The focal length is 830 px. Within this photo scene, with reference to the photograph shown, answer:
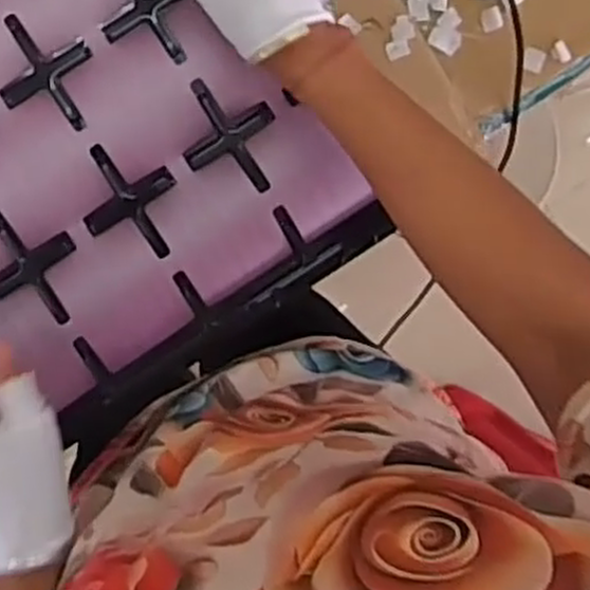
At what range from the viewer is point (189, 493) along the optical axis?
0.432 metres

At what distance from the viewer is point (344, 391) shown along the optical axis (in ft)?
1.943

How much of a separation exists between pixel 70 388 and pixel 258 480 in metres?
0.207

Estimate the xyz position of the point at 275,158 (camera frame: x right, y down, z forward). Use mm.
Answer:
(-14, -95, 575)

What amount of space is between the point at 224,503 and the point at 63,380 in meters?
0.204

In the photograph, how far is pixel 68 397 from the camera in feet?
1.868

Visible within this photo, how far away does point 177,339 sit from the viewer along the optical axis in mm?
593

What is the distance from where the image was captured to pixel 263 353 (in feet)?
2.093

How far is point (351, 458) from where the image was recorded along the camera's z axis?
1.304 feet

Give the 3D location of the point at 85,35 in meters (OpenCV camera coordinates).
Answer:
(-0.140, -0.175, 0.529)

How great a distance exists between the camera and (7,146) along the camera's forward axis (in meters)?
0.532

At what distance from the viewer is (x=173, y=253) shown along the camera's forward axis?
1.865 feet

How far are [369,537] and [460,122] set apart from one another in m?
0.490

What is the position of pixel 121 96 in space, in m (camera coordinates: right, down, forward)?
(-0.118, -0.135, 0.545)

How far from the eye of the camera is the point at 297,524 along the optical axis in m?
0.357

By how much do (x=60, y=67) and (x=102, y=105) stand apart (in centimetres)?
3.8
